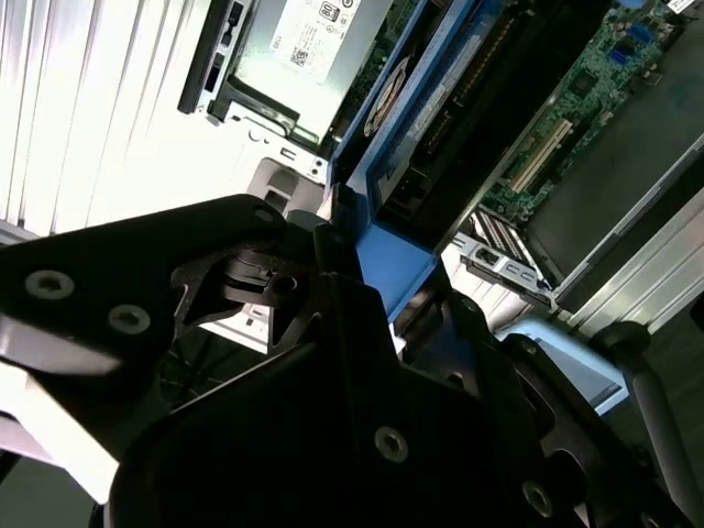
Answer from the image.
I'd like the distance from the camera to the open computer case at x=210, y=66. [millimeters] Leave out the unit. 291
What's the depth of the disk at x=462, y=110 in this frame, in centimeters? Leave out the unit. 12.2
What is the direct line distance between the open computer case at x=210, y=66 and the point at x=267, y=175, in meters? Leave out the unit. 0.208
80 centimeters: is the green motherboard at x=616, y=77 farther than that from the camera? No
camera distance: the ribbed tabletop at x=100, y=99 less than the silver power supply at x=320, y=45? No
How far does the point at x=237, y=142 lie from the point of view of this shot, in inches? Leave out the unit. 19.1
